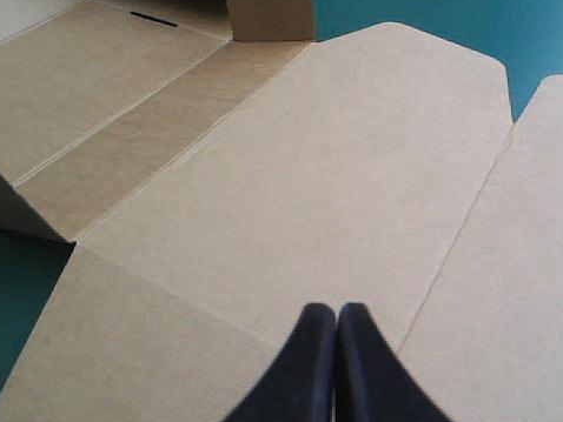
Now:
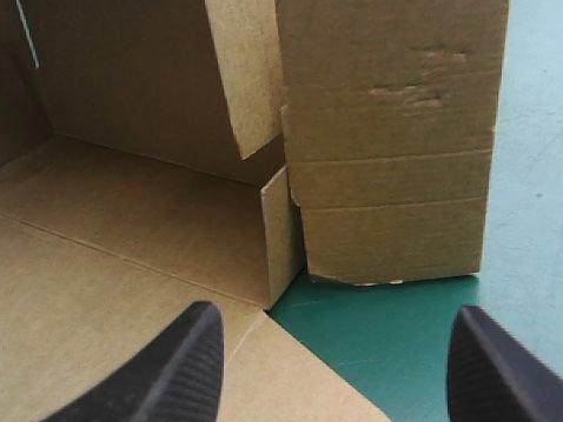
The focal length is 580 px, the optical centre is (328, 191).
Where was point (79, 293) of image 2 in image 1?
[160, 226]
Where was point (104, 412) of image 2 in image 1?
on the gripper
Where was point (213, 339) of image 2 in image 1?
on the gripper
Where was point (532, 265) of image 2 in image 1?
out of view
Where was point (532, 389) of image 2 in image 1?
on the gripper
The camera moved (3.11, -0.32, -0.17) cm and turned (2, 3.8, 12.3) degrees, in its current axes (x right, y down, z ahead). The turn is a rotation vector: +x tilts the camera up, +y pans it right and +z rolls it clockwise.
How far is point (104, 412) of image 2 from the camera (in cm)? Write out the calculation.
In image 1: it moves with the camera, so can't triangulate
Depth by eye ≈ 7.8 cm
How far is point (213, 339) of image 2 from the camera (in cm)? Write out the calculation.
In image 1: it moves with the camera, so can't triangulate
Depth by eye ≈ 11.2 cm
